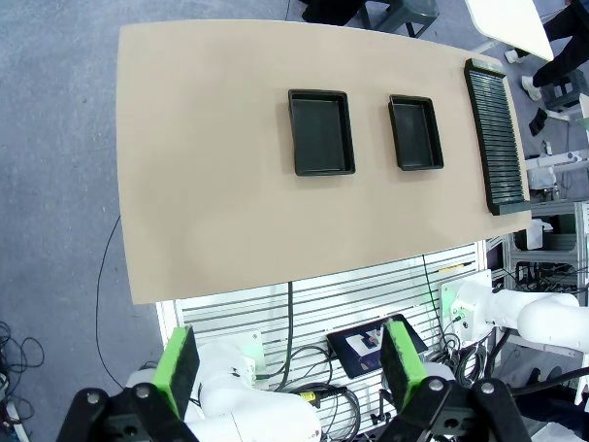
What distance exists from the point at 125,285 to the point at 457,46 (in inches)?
101.93

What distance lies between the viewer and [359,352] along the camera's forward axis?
33.36 inches

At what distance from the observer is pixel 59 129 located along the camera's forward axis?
51.57 inches

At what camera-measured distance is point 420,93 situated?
85.9cm

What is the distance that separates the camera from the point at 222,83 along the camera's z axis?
27.18 inches

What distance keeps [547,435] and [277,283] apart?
3469 mm

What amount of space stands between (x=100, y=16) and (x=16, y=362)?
5.791 feet

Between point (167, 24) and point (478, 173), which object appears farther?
point (478, 173)

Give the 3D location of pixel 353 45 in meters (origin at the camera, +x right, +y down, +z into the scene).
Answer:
(0.150, -0.443, 0.798)

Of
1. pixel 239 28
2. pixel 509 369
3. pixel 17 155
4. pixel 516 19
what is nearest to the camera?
pixel 239 28

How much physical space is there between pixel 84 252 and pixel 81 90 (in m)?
0.75

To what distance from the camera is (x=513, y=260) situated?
6.781 ft

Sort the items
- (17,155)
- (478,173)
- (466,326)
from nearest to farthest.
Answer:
1. (478,173)
2. (466,326)
3. (17,155)

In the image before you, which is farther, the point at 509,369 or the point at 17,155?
the point at 509,369

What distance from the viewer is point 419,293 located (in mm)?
998

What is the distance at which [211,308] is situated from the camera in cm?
79.9

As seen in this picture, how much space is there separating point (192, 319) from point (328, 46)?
28.91 inches

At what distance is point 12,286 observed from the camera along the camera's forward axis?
121.9 centimetres

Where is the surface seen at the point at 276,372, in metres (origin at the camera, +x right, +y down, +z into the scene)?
(-0.047, 0.391, 0.845)

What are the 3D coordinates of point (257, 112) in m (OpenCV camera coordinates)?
(-0.078, -0.230, 0.714)

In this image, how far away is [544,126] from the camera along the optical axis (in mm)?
2431

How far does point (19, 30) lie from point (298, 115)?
1.68m

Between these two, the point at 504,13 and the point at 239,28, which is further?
the point at 504,13
